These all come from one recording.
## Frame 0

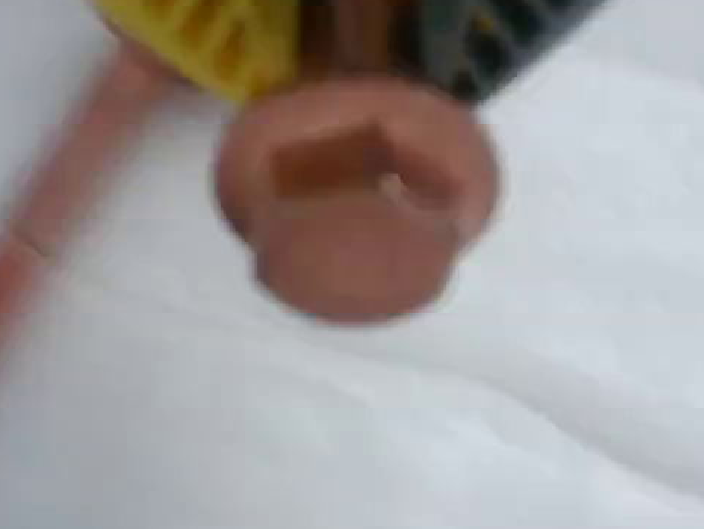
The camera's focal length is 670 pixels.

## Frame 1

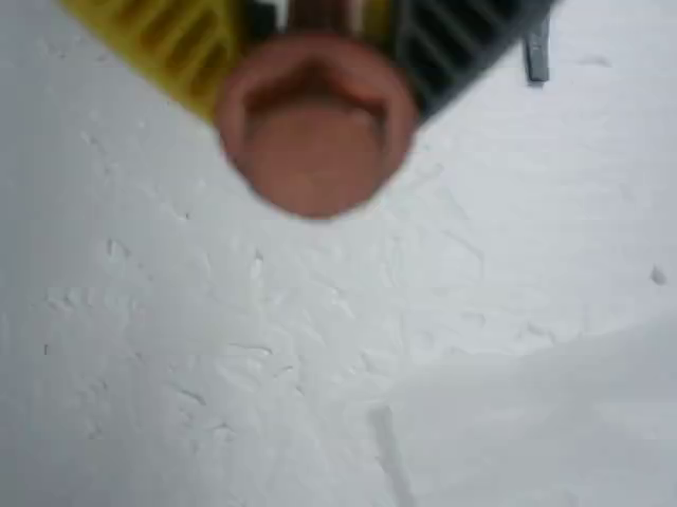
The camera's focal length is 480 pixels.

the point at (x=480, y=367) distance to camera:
27 cm.
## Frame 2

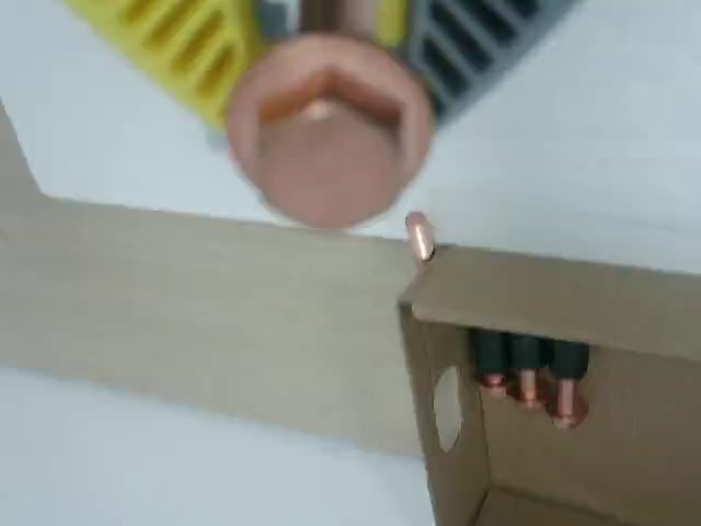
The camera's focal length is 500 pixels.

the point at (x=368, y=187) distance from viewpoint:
9 cm.
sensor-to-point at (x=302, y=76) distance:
8 cm.
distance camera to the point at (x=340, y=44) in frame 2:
8 cm.
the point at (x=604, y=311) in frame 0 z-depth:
22 cm.
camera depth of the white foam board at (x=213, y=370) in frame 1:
29 cm.
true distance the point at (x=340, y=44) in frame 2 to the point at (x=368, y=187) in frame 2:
2 cm.
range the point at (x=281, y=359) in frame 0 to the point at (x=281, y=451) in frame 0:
3 cm.
